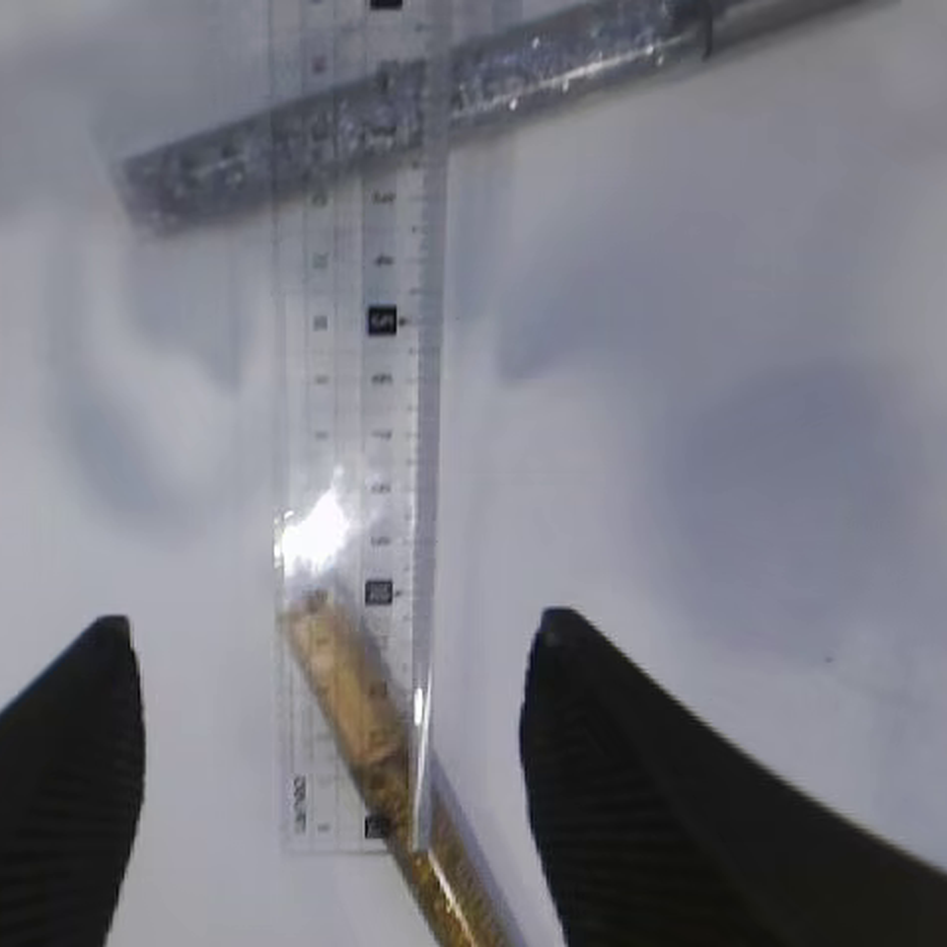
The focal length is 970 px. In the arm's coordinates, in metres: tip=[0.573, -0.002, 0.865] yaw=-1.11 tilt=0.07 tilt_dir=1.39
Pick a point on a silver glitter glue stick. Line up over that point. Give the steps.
Silver glitter glue stick: pixel (573, 54)
Where the gripper would land: (343, 431)
Gap right in the image ≈ 0.038 m
Gap up in the image ≈ 0.067 m
Image right, in the arm's axes = (cos(yaw), sin(yaw)) = (cos(-1.11), sin(-1.11)) = (0.445, -0.896)
Image up, in the arm's axes = (-sin(yaw), cos(yaw)) = (0.896, 0.445)
Move = gap right × image right + gap up × image up = 0.038 × (0.445, -0.896) + 0.067 × (0.896, 0.445) = (0.077, -0.004) m
Goal = tip + move = (0.573, -0.002) + (0.077, -0.004) = (0.650, -0.006) m
Length of the move = √(0.077² + (-0.004)²) = 0.077 m
Already lined up (within 0.02 m)? 0.077 ≥ 0.02, so no
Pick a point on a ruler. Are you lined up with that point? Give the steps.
Ruler: pixel (358, 245)
Where the gripper would land: (343, 431)
Gap right in the image ≈ 0.003 m
Gap up in the image ≈ 0.034 m
Image right, in the arm's axes = (cos(yaw), sin(yaw)) = (cos(-1.11), sin(-1.11)) = (0.445, -0.896)
Image up, in the arm's axes = (-sin(yaw), cos(yaw)) = (0.896, 0.445)
Move = gap right × image right + gap up × image up = 0.003 × (0.445, -0.896) + 0.034 × (0.896, 0.445) = (0.032, 0.012) m
Goal = tip + move = (0.573, -0.002) + (0.032, 0.012) = (0.605, 0.010) m
Length of the move = √(0.032² + 0.012²) = 0.034 m
Lined up (within 0.02 m)? 0.034 ≥ 0.02, so no
